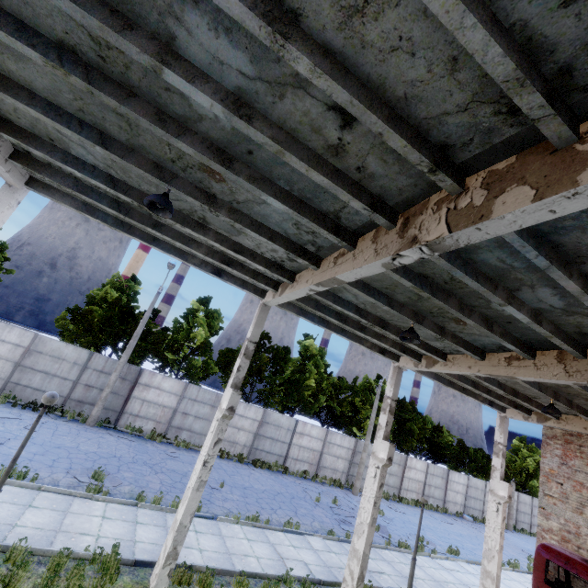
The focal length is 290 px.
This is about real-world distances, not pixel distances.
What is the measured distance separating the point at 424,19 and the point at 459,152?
1.51 metres

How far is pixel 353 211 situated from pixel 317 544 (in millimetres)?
13952

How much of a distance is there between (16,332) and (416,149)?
2215 cm

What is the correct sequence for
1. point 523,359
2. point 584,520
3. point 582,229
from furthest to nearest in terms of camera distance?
point 584,520 → point 523,359 → point 582,229

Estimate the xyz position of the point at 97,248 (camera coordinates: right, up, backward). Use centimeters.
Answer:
(-5225, 1211, -7831)

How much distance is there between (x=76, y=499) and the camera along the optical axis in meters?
9.54

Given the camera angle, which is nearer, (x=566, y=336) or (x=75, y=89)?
(x=75, y=89)

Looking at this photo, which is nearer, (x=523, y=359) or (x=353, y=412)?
(x=523, y=359)

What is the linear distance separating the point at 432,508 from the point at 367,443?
10.7m

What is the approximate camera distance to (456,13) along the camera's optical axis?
2166 millimetres

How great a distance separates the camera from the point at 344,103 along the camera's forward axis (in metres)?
3.15

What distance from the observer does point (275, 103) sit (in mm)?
3697

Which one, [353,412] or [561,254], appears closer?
[561,254]

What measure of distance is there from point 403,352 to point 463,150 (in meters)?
7.98

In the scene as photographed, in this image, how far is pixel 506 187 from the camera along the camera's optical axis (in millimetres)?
3133

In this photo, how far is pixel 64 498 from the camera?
30.7 feet

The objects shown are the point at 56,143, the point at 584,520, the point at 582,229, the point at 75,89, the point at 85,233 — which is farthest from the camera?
the point at 85,233

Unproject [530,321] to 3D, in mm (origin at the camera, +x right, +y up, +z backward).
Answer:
(4797, -550, -5961)

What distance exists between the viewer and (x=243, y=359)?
8836 mm

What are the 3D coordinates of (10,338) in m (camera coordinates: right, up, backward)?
(-16.03, -2.52, -16.62)

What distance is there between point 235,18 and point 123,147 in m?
3.45

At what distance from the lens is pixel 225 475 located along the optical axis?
1670 centimetres

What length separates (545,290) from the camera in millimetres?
5422
